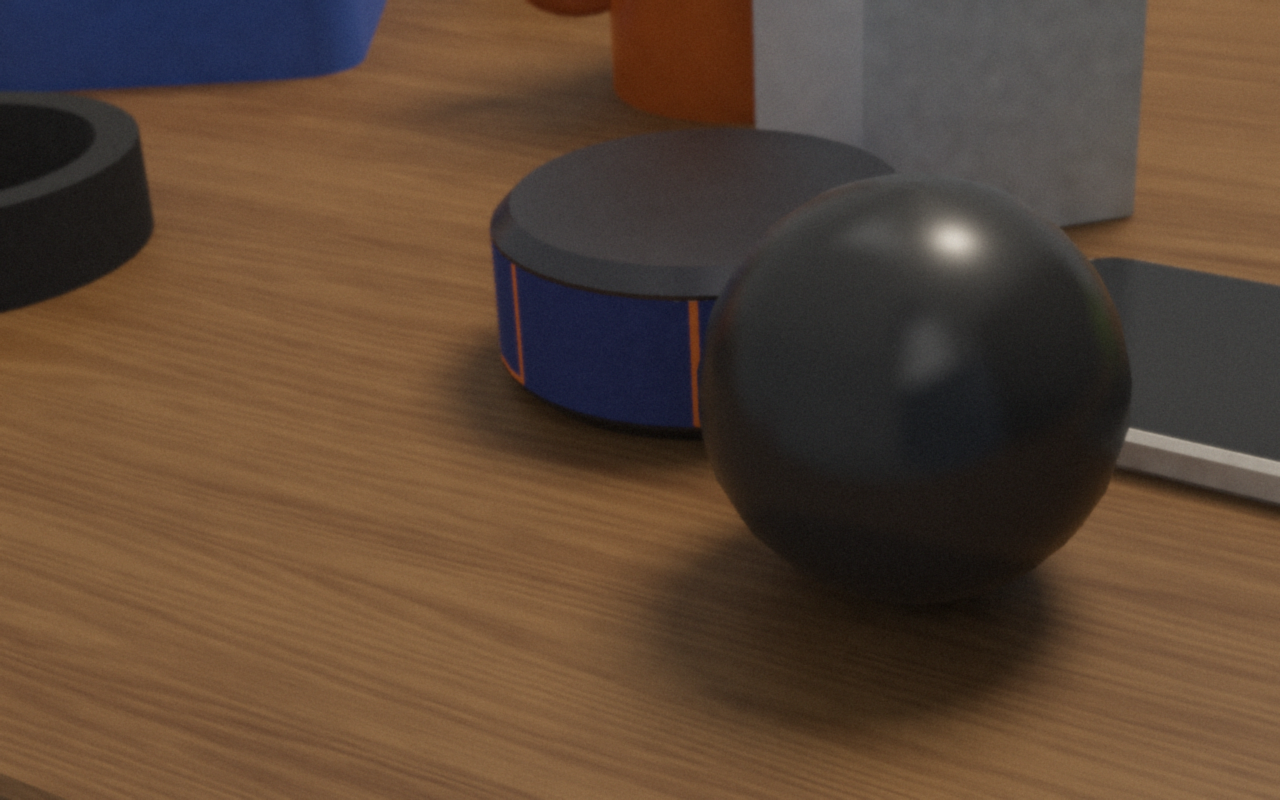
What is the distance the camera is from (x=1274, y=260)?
0.44 metres

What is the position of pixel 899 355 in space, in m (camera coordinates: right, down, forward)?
(0.036, -0.006, 0.280)

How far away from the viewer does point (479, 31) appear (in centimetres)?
63.2

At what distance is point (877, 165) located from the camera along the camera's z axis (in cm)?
40.0

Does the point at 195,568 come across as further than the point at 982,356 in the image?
Yes

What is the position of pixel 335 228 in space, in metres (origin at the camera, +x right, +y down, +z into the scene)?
(-0.073, -0.041, 0.481)

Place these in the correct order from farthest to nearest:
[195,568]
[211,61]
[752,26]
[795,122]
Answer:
[211,61] > [752,26] > [795,122] > [195,568]

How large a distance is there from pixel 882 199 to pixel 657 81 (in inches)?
10.12

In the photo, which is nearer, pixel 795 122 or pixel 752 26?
pixel 795 122

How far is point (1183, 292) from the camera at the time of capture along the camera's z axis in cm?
40.3

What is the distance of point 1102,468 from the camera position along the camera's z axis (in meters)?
0.29

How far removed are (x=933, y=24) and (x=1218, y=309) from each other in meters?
0.09

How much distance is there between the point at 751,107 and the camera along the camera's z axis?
53.6 centimetres

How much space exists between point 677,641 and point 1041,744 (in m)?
0.06

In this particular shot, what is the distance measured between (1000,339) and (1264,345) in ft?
0.39

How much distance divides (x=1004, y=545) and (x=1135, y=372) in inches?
3.68

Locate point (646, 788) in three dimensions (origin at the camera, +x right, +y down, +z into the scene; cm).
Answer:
(0.1, 5.4, 27.9)

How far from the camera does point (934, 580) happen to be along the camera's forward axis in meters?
0.29

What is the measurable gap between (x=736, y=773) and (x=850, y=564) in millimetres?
36

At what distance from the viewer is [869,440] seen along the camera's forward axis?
28.1cm

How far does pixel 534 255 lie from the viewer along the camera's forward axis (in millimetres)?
371

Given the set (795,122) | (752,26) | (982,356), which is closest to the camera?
(982,356)

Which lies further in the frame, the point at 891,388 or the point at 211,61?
the point at 211,61
